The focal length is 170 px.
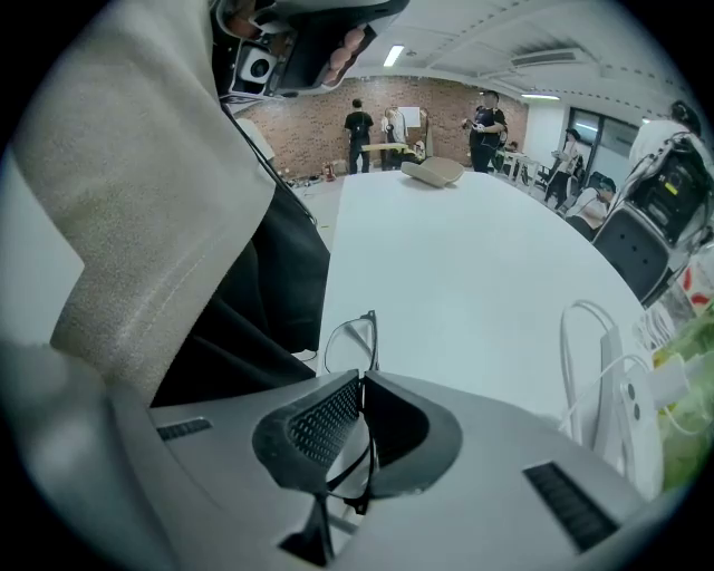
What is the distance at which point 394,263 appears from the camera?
0.213 meters

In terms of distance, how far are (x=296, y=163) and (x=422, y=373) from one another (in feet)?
17.626

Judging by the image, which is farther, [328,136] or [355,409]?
[328,136]

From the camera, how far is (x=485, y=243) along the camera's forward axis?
0.728 ft

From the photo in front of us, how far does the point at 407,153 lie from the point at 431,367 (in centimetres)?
487.8

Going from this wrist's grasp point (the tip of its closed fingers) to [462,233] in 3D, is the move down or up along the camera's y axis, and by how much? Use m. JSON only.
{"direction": "up", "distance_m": 0.145}

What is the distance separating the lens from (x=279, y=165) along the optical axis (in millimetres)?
3801

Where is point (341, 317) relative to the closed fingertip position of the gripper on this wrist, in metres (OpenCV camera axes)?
(-0.011, -0.025, 0.062)

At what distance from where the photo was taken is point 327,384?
0.081 meters

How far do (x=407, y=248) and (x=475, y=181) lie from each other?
497mm

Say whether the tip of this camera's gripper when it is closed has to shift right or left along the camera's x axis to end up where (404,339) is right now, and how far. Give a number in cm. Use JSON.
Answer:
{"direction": "right", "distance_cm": 4.6}

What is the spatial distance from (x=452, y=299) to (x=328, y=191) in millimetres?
3497

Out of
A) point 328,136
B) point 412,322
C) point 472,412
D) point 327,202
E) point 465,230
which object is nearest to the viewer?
point 472,412

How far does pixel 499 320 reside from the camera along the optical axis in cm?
13.9

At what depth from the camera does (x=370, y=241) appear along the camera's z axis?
25.4 centimetres

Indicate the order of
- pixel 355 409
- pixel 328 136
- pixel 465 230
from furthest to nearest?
pixel 328 136
pixel 465 230
pixel 355 409

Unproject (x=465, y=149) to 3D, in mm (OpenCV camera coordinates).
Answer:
(2926, -3884, 3449)

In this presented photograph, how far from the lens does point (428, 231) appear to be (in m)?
0.257

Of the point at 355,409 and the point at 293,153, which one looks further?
the point at 293,153

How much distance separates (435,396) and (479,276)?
0.563 ft

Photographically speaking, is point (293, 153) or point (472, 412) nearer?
point (472, 412)

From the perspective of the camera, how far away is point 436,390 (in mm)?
72

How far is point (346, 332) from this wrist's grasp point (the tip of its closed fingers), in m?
0.051

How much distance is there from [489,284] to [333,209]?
2.511 meters

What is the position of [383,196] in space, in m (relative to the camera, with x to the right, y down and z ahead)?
(0.056, -0.226, 0.379)

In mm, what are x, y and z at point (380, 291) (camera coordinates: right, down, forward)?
(23, 2, 185)

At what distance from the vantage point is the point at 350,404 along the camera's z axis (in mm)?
89
